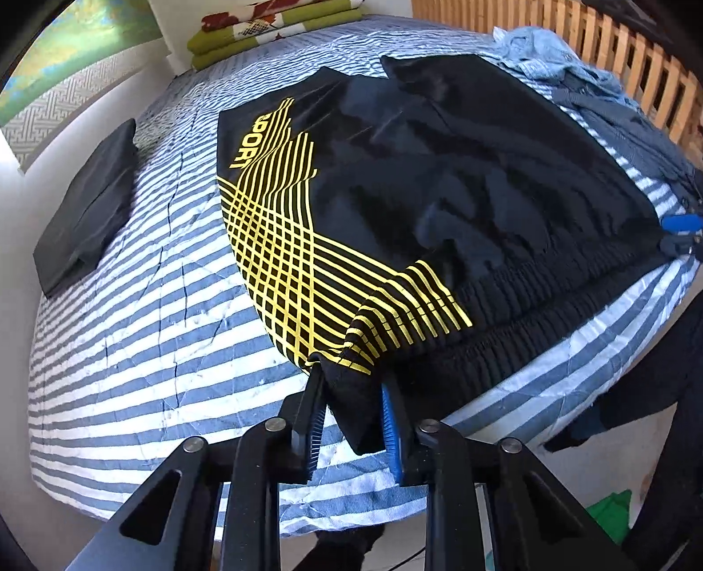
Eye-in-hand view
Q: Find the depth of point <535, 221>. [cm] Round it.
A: 17
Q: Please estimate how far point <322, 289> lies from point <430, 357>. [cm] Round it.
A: 8
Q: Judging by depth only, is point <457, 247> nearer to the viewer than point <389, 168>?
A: yes
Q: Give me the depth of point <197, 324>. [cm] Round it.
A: 18
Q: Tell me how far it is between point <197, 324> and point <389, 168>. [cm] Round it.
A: 19
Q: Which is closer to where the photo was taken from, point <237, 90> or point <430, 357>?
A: point <430, 357>
